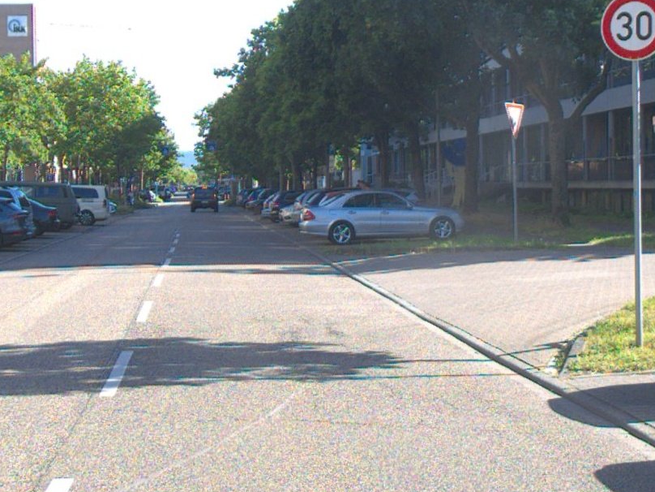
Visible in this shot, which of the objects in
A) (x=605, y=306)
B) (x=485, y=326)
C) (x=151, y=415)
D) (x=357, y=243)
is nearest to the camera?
(x=151, y=415)

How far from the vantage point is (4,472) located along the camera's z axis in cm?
744

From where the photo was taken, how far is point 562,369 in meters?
11.4

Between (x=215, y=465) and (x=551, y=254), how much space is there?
745 inches

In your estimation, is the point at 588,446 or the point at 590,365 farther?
the point at 590,365

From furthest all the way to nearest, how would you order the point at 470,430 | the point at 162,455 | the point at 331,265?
the point at 331,265 → the point at 470,430 → the point at 162,455

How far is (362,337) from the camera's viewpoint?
14.4 metres

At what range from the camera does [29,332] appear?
1516 cm

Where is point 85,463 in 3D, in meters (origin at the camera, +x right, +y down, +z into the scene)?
(-1.40, 1.20, 7.59)

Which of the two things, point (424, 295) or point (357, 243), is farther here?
point (357, 243)

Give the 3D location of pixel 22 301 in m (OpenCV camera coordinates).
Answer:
(-4.59, 0.80, 19.66)

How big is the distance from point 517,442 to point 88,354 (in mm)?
5775

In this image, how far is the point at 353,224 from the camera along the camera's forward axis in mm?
36871

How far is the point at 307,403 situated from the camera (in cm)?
995

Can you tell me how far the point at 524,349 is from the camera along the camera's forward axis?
42.2 ft

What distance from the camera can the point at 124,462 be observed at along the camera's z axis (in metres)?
7.70

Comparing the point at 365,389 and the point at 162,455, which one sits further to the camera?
the point at 365,389

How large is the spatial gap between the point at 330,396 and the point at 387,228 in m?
26.8

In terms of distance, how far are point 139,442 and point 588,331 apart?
579 centimetres

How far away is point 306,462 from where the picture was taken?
7629 millimetres

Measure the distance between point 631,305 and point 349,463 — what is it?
25.7ft

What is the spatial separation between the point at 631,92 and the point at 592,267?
32993 millimetres

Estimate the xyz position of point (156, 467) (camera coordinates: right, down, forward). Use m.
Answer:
(-0.98, 1.20, 7.55)
